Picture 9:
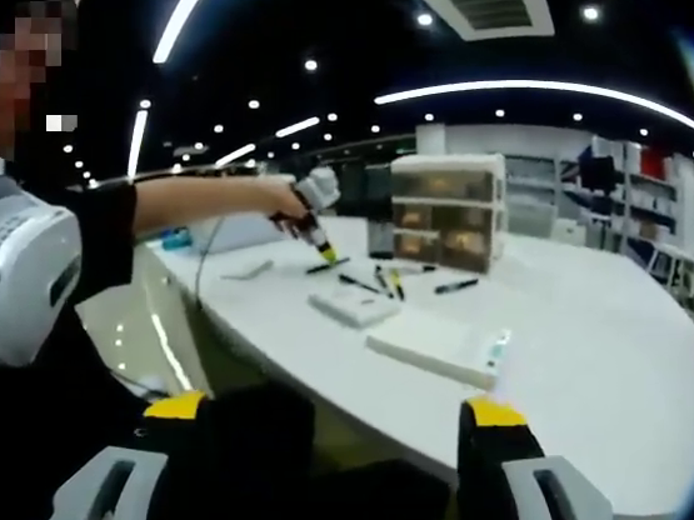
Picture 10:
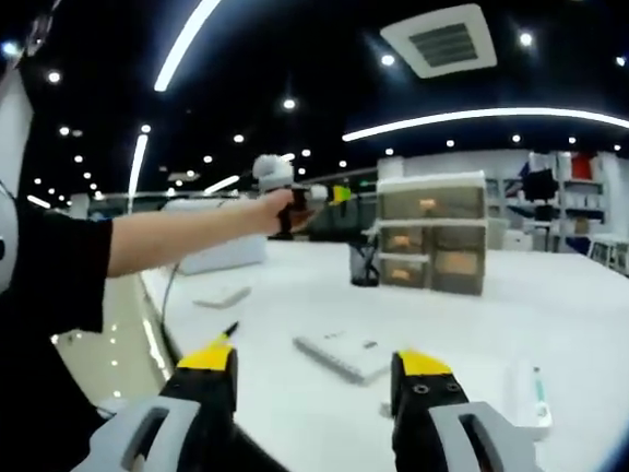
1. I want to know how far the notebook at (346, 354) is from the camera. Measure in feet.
From the viewpoint of this photo, the notebook at (346, 354) is 0.7 ft away.
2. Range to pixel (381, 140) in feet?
The estimated depth of pixel (381, 140) from the camera is 15.2 ft.
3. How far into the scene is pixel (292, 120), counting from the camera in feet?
By my estimate, pixel (292, 120) is 12.3 ft from the camera.
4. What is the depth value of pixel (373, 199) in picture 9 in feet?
The z-distance from the camera to pixel (373, 199) in picture 9 is 18.0 ft.
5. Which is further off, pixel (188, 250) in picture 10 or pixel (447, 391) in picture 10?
Comparing how far pixel (188, 250) in picture 10 and pixel (447, 391) in picture 10 are from the camera, the farther is pixel (188, 250) in picture 10.
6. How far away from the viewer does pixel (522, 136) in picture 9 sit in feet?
Pixel (522, 136) in picture 9 sits 13.1 ft from the camera.
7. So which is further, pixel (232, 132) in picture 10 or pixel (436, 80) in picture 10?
Between pixel (232, 132) in picture 10 and pixel (436, 80) in picture 10, the one lying at greater depth is pixel (232, 132) in picture 10.
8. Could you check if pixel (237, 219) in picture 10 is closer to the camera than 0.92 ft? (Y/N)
N.
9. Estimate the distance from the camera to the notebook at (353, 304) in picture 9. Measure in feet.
The depth of the notebook at (353, 304) in picture 9 is 1.2 ft.
